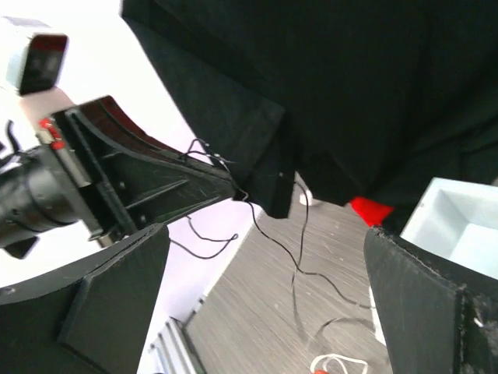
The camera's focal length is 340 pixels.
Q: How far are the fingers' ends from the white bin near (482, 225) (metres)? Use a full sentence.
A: The white bin near (482, 225) is located 0.329 meters from the end effector's fingertips.
